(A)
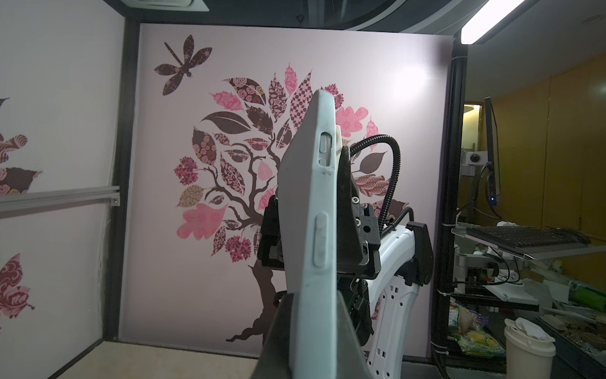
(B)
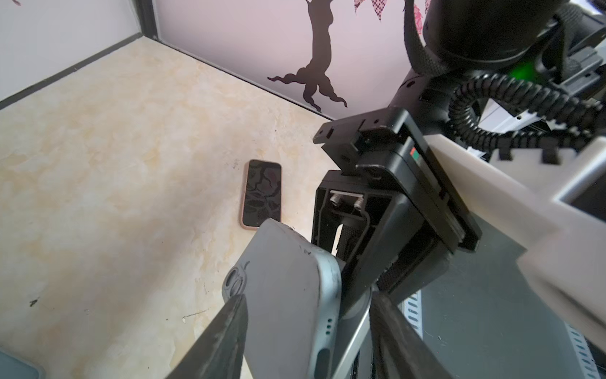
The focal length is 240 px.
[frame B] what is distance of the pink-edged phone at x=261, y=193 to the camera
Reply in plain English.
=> Roughly 0.480 metres.
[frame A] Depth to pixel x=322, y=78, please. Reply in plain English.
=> Estimated at 0.744 metres.
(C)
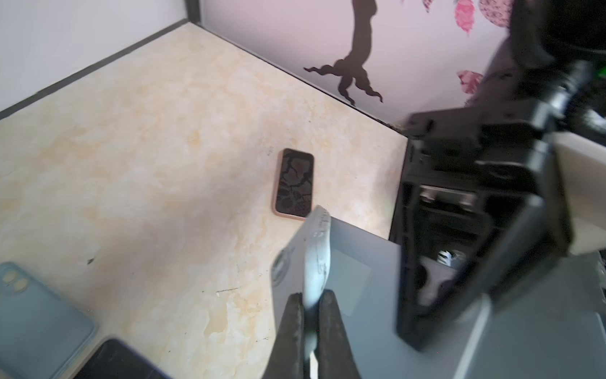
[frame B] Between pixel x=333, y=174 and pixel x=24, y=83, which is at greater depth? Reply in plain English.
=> That would be pixel x=24, y=83.
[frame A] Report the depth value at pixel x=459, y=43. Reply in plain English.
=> Pixel x=459, y=43 sits about 0.674 metres away.
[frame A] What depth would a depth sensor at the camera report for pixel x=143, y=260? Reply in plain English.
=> It's 0.829 metres away.
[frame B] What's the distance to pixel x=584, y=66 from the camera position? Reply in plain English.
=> Somewhere near 0.144 metres.
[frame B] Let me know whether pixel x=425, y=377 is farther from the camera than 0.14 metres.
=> No
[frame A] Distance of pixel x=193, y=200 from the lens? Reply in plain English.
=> I'd estimate 0.802 metres.
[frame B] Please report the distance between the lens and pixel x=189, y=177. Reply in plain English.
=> It's about 0.468 metres away.
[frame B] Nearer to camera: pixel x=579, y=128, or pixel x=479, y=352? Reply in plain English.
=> pixel x=579, y=128
